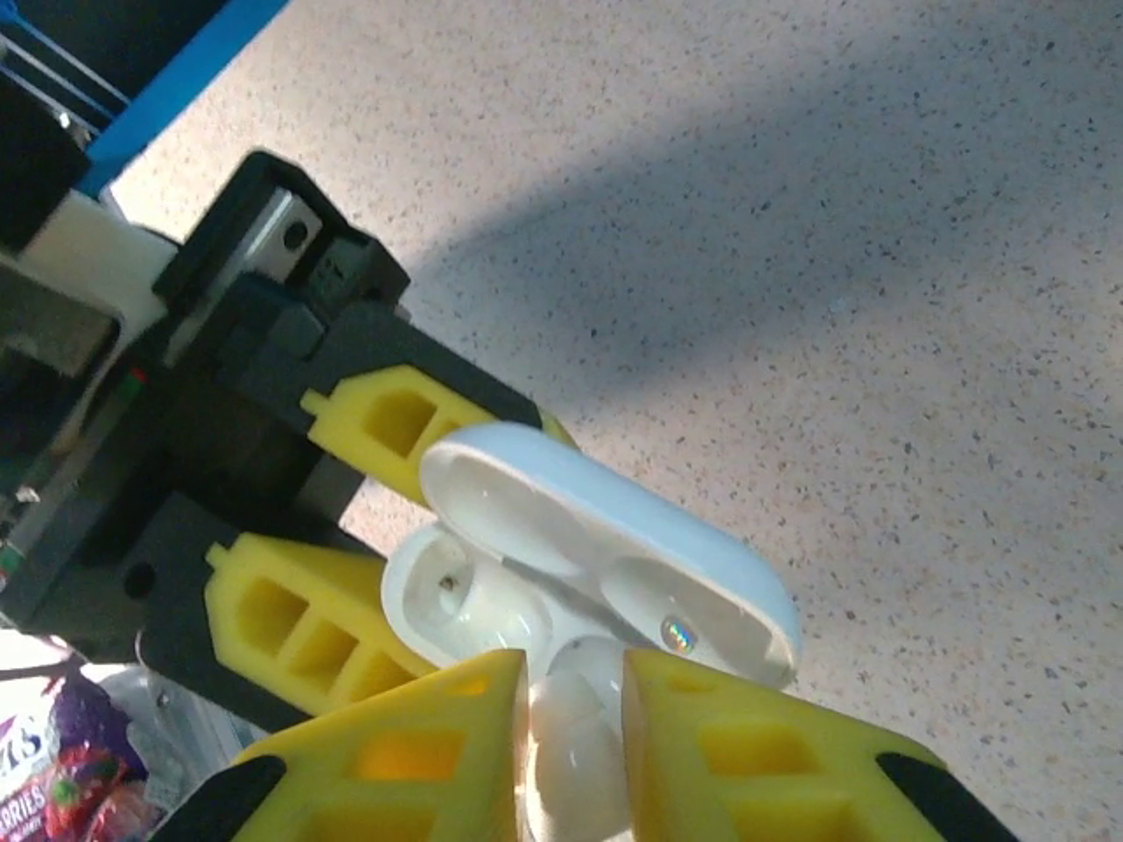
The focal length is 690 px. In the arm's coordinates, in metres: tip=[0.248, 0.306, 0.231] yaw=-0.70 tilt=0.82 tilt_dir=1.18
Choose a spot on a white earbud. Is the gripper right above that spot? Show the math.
White earbud: pixel (576, 763)
Going straight down, the gripper lands at: (577, 682)
Gap right in the image ≈ 0.001 m
Gap up in the image ≈ -0.010 m
Image right, in the arm's axes = (cos(yaw), sin(yaw)) = (cos(-0.70), sin(-0.70)) = (0.765, -0.644)
Image up, in the arm's axes = (-sin(yaw), cos(yaw)) = (0.644, 0.765)
Move = gap right × image right + gap up × image up = 0.001 × (0.765, -0.644) + (-0.010) × (0.644, 0.765) = (-0.006, -0.008) m
New position = tip + move = (0.248, 0.306) + (-0.006, -0.008) = (0.242, 0.298) m
Distance to move = √((-0.006)² + (-0.008)²) = 0.010 m
Lined up (within 0.02 m)? 0.010 < 0.02, so yes
